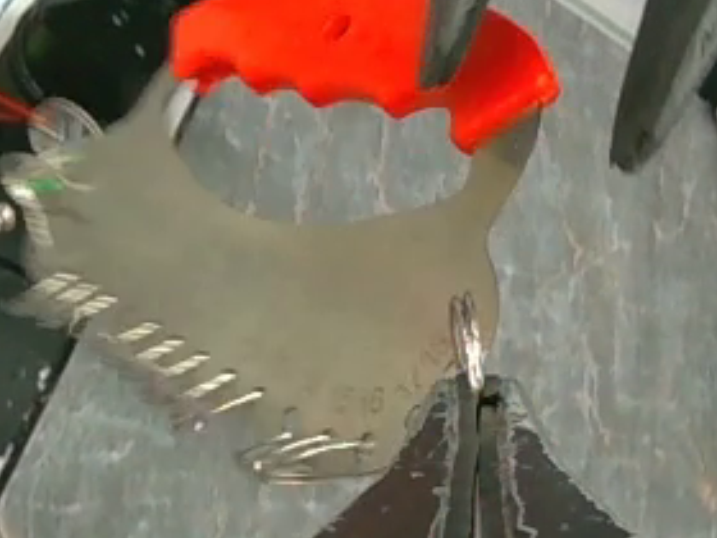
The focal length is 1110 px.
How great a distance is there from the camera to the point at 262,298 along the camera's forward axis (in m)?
0.187

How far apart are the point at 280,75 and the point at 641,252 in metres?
0.472

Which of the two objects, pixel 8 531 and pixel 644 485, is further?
pixel 644 485

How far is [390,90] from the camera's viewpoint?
18.8 centimetres

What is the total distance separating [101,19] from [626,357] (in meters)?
0.333

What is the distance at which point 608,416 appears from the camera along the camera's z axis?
57.6 cm

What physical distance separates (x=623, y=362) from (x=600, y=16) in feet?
0.827

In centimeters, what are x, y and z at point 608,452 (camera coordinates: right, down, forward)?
(13.1, 9.6, 56.6)

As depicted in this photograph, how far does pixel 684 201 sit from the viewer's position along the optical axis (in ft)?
2.190

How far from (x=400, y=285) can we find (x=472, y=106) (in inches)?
1.26

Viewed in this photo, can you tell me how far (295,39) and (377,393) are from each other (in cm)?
6.9

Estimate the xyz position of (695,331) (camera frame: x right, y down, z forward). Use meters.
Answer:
(0.198, 0.037, 0.628)

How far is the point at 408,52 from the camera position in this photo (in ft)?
0.625

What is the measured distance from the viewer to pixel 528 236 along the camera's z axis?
0.599 meters

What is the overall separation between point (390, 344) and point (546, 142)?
482mm

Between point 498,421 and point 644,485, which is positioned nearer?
point 498,421

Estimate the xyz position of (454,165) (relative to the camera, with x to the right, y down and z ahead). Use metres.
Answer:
(0.053, -0.056, 0.594)

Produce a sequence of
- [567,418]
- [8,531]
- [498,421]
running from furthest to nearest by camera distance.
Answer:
[567,418], [8,531], [498,421]

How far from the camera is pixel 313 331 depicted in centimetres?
17.8

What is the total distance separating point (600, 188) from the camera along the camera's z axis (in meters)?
0.638

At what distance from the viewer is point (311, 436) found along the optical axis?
0.554 feet

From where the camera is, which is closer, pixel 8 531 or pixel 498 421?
pixel 498 421

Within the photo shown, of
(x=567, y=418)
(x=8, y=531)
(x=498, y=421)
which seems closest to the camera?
(x=498, y=421)
